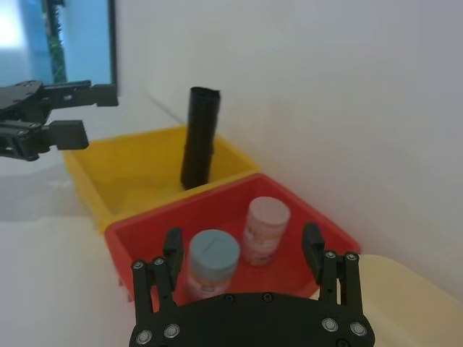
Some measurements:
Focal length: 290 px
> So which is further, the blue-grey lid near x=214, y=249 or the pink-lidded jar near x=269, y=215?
pink-lidded jar
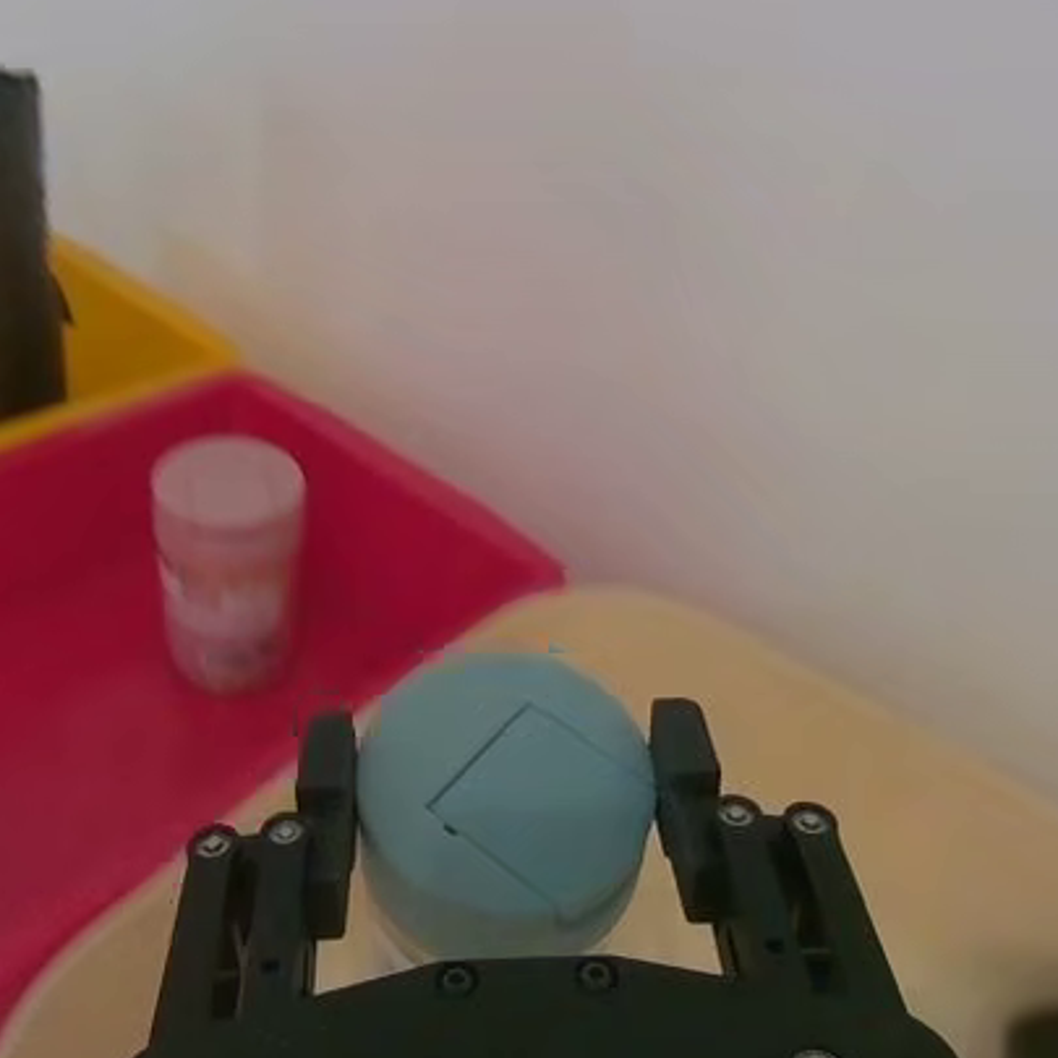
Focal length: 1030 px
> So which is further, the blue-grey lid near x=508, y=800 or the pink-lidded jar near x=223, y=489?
pink-lidded jar
